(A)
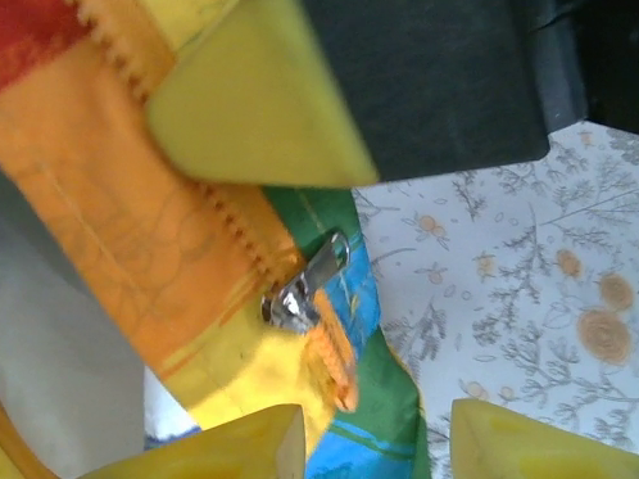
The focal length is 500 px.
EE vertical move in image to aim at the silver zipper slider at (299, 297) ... Up
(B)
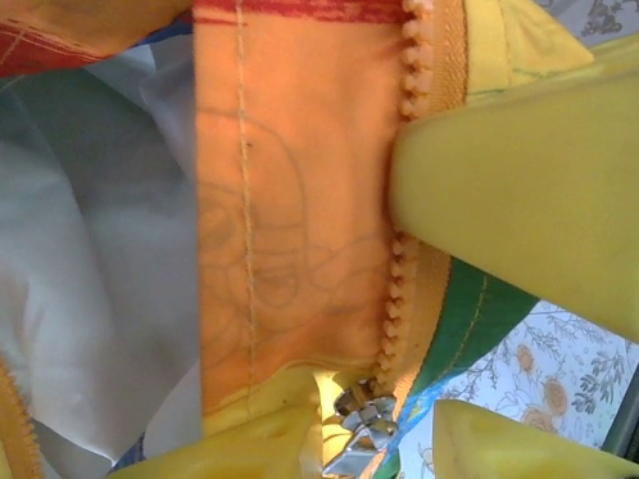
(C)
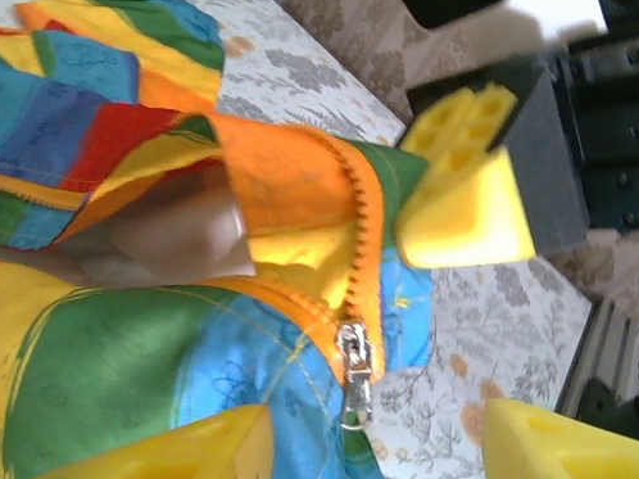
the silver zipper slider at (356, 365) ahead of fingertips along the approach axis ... 3 cm
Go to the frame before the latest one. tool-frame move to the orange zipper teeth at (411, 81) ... Right 0 cm, up 6 cm and forward 0 cm
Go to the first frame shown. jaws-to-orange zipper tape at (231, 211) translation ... Left 3 cm, up 3 cm and forward 2 cm
